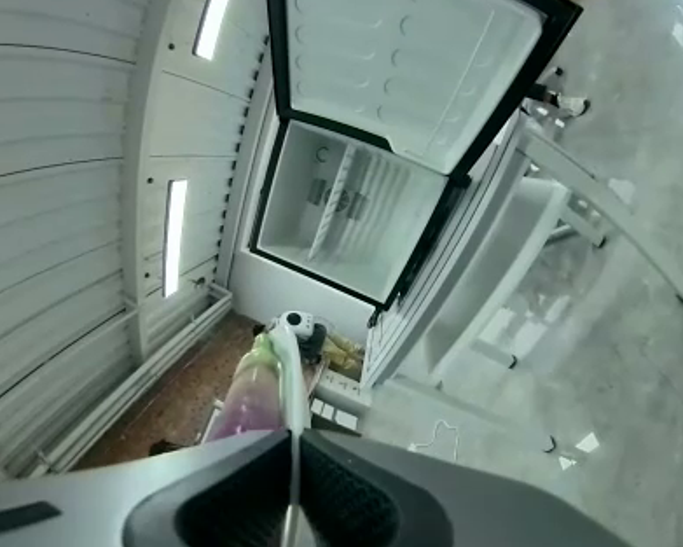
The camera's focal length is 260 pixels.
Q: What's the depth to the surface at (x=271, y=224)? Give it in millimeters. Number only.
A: 792
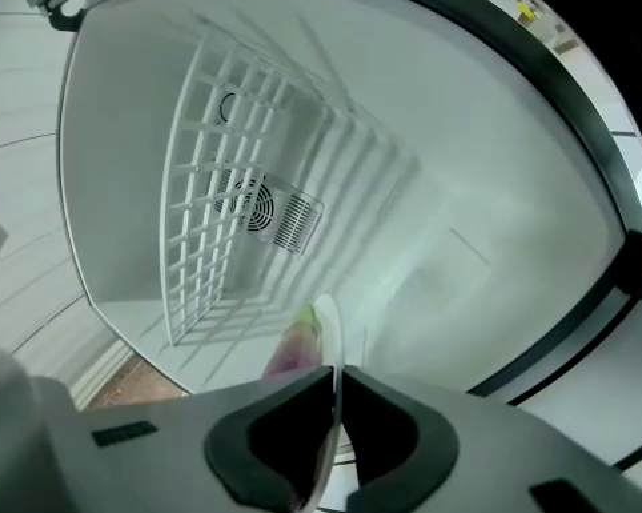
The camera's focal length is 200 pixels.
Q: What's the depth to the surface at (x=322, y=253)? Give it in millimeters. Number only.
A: 320
